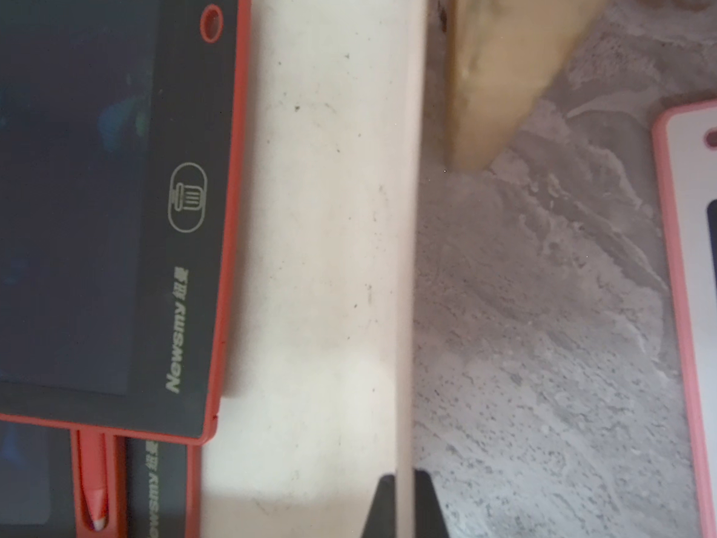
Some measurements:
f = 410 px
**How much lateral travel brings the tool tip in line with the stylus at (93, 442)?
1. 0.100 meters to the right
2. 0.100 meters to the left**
2. 0.100 meters to the left

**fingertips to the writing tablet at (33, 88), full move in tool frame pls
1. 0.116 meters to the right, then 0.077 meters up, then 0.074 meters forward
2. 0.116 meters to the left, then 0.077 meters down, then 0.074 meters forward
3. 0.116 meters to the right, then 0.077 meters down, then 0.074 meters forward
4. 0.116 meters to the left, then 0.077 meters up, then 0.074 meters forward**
4. 0.116 meters to the left, then 0.077 meters up, then 0.074 meters forward

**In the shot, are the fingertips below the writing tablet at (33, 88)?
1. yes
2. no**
1. yes

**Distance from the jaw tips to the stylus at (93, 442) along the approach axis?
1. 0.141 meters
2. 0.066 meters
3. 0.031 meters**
3. 0.031 meters

